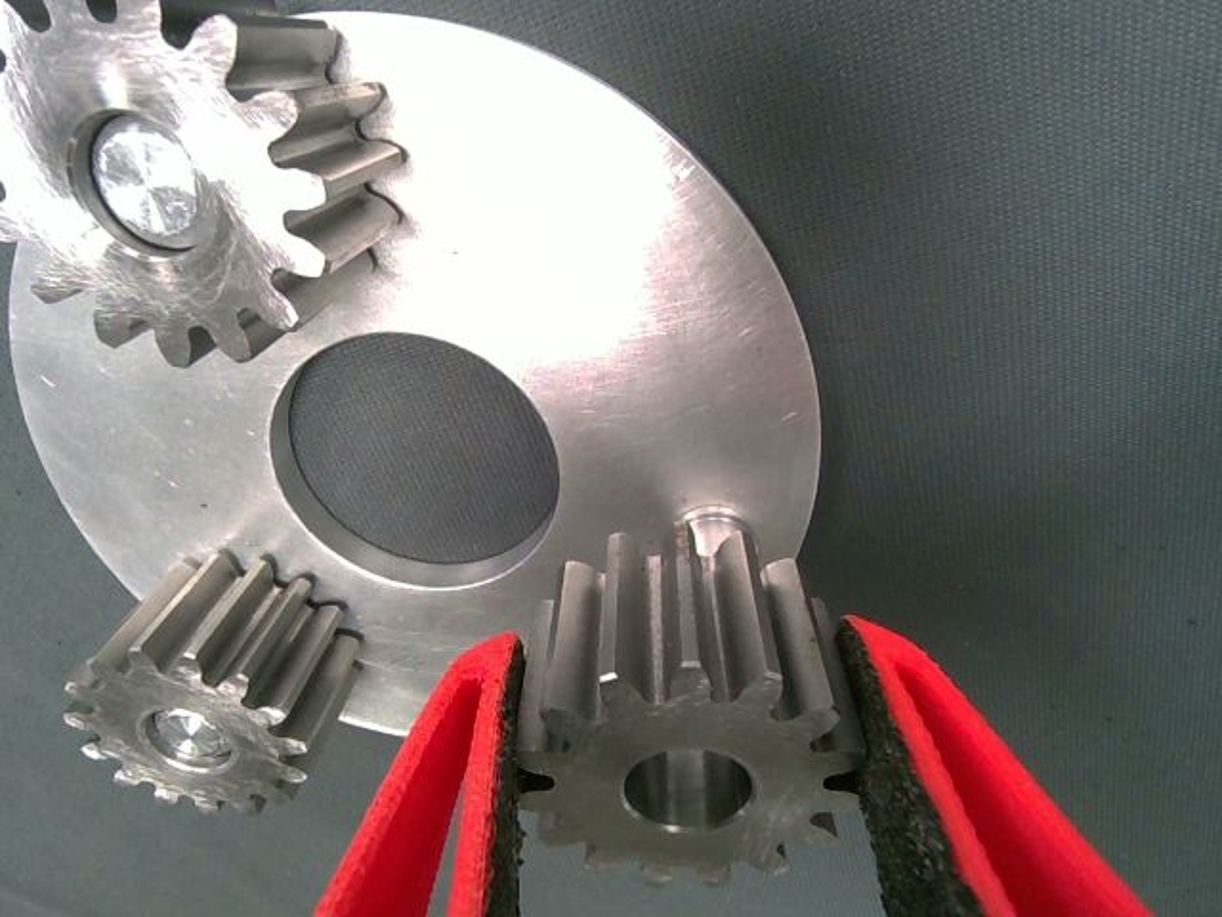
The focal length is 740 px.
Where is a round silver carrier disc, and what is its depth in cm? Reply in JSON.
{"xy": [566, 247], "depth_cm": 10.5}
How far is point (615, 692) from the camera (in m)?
0.077
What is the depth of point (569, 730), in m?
0.080
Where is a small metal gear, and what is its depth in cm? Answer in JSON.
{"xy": [214, 692], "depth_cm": 11.6}
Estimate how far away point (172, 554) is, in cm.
13.7
